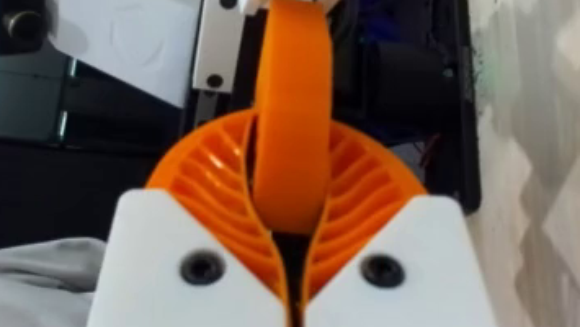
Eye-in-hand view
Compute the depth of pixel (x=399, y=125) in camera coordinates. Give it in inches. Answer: The depth is 16.9 inches.
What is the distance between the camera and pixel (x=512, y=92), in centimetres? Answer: The camera is 36.7 centimetres from pixel (x=512, y=92).
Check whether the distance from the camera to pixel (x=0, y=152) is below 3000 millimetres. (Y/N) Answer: Y
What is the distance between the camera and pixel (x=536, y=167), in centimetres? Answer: 33.5 centimetres or so.
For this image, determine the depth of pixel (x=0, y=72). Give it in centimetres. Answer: It's about 316.5 centimetres away.
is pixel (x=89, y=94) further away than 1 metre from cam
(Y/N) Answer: Y
